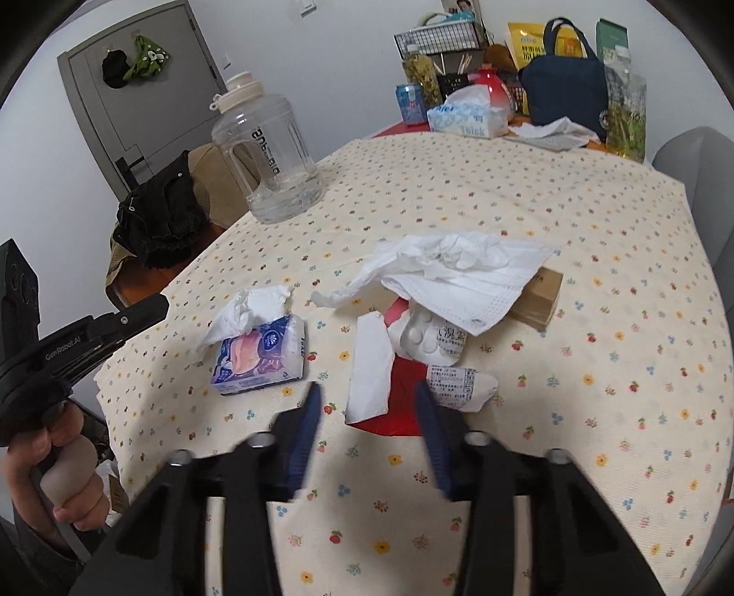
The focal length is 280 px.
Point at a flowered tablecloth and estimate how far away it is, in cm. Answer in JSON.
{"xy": [597, 413], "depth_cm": 11.3}
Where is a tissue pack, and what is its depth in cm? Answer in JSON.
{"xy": [259, 358], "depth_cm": 18.6}
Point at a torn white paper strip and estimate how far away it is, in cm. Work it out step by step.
Pixel: (369, 367)
Endpoints: (365, 420), (379, 313)
Size in pixels = √((379 - 365)² + (420 - 313)²) = 108 px
True size ≈ 4.7 cm
Depth = focal length · true size / size in pixels = 280 · 4.7 / 108 = 12.2 cm
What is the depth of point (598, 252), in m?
0.18
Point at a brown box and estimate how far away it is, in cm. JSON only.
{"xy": [542, 293], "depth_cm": 13.9}
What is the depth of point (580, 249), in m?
0.19
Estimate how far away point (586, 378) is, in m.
0.13
